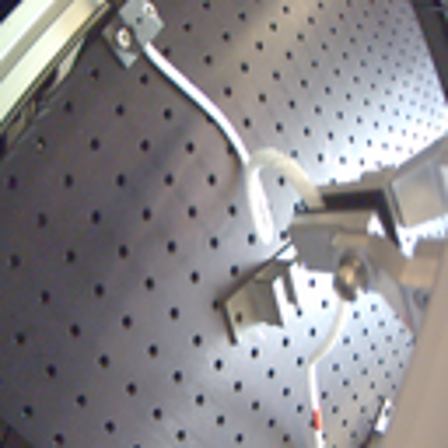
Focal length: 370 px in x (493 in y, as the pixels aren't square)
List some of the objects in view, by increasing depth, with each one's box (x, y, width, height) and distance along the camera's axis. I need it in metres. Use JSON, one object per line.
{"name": "metal bracket", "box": [102, 0, 62, 70], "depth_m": 0.225}
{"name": "metal bracket", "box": [224, 245, 74, 98], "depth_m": 0.273}

